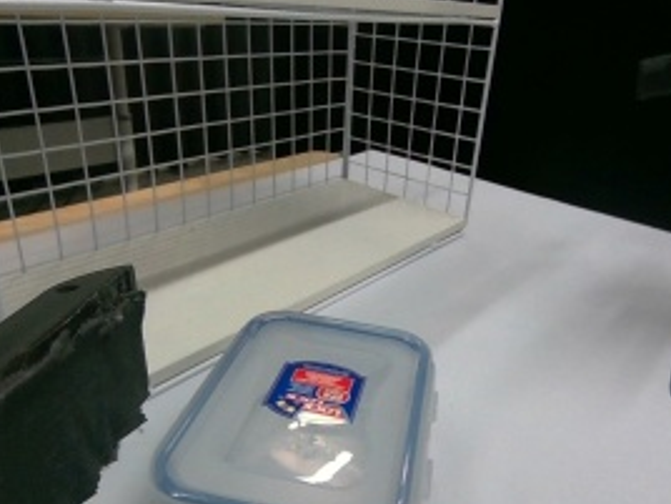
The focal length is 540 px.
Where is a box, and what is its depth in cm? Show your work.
Location: (301, 440)
Edge pixels: (161, 441), (426, 441)
Apparent span = 426 − 161 = 265 px
True span ≈ 9.7 cm
Distance from the camera = focal length × true span ÷ apparent span = 540 × 9.7 ÷ 265 = 19.8 cm
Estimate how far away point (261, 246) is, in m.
0.425
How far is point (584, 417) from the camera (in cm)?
29.9
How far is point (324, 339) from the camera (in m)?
0.258
